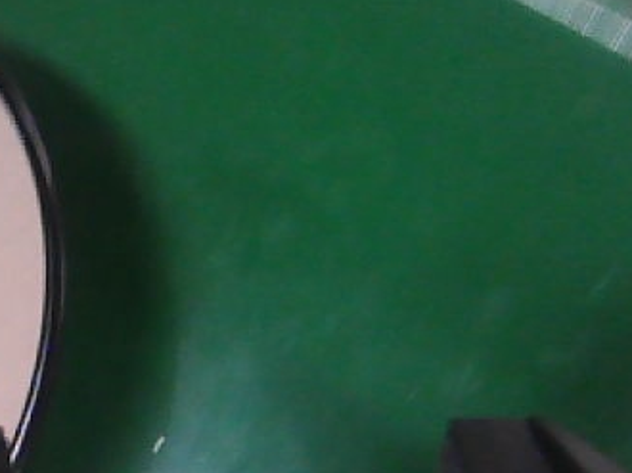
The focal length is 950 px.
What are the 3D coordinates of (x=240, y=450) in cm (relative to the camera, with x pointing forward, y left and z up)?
(25.5, 2.0, -5.8)

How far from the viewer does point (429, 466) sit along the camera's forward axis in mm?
247

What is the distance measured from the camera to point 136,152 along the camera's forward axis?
28.6cm

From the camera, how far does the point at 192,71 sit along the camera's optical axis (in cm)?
29.3

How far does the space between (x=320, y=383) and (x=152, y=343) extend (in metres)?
0.05

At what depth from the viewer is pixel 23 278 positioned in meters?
0.23

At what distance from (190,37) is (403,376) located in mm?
125

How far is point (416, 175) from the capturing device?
0.27 metres

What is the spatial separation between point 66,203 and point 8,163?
4.1 cm

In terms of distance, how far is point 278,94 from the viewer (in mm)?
286

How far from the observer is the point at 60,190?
0.28m

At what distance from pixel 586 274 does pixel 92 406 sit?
13.9cm

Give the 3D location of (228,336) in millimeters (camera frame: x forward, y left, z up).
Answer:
(266, 24, -28)

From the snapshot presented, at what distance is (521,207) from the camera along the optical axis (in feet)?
0.87

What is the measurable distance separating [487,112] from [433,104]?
0.01m

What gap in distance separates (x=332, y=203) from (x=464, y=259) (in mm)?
40

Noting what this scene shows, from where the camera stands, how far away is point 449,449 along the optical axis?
0.365 ft

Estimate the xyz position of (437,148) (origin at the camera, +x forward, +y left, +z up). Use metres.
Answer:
(0.275, -0.034, 0.025)
